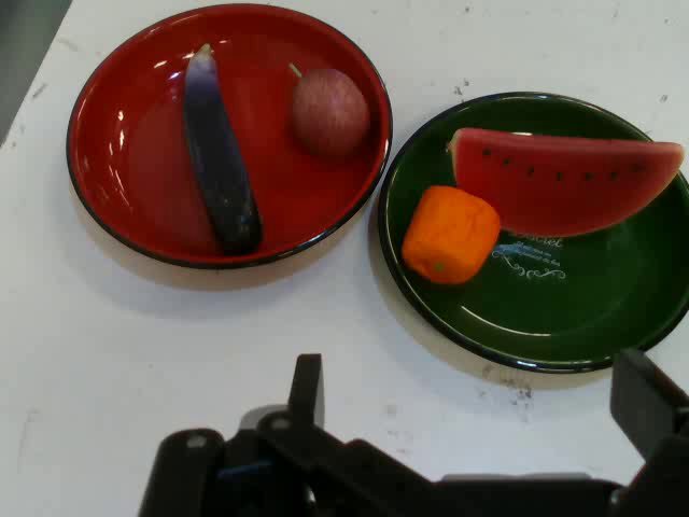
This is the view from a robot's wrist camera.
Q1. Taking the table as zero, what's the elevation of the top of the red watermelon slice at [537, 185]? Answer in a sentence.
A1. Measured up from the table, the highest point of the red watermelon slice at [537, 185] is at 8.1 centimeters.

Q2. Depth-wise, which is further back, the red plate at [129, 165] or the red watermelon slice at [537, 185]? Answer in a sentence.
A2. Of the red plate at [129, 165] and the red watermelon slice at [537, 185], the more distant from the viewpoint is the red plate.

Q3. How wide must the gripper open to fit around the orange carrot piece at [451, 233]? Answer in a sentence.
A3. The real width of the orange carrot piece at [451, 233] is roughly 5.5 centimeters.

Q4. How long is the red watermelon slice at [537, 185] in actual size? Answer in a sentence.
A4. The true length of the red watermelon slice at [537, 185], not its pixel size, is 13.8 centimeters.

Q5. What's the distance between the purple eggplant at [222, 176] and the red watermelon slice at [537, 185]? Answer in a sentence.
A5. The estimated distance from the red watermelon slice at [537, 185] to the purple eggplant at [222, 176] is 22.1 centimeters.

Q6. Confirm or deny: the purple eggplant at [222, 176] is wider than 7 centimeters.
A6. Nope.

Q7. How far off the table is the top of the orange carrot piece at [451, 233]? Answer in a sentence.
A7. Measured up from the table, the highest point of the orange carrot piece at [451, 233] is at 6.1 centimeters.

